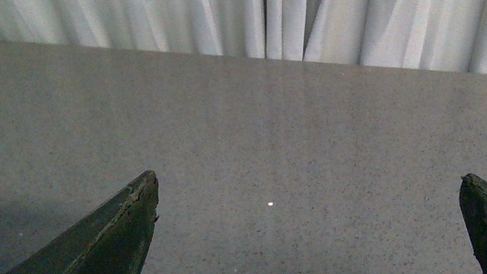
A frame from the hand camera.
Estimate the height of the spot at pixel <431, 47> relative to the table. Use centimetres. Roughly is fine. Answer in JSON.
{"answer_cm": 4}

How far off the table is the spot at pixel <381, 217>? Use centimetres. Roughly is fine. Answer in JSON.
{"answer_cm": 0}

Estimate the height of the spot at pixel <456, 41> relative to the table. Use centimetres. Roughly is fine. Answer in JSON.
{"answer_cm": 5}

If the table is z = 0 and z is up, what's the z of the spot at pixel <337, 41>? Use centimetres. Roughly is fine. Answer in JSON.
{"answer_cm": 4}

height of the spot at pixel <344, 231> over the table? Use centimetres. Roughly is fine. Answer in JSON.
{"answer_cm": 0}

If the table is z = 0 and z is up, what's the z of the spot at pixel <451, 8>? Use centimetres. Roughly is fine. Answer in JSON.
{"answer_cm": 11}

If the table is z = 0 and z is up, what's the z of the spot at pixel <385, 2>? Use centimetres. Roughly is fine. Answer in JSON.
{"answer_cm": 12}

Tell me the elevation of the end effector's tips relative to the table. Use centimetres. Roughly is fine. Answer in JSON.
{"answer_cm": 23}

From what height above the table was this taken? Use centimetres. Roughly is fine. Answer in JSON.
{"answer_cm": 30}

